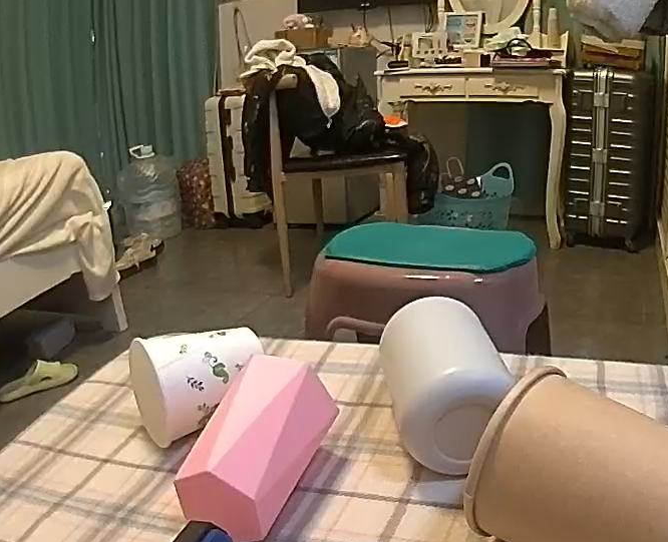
In this image, the depth of the spot at (652,409) is roughly 0.36 m.
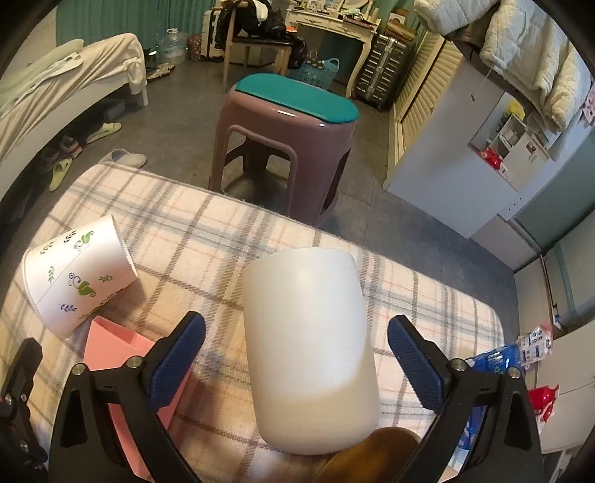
In this image, the depth of the spot at (121,341) is roughly 0.08 m.
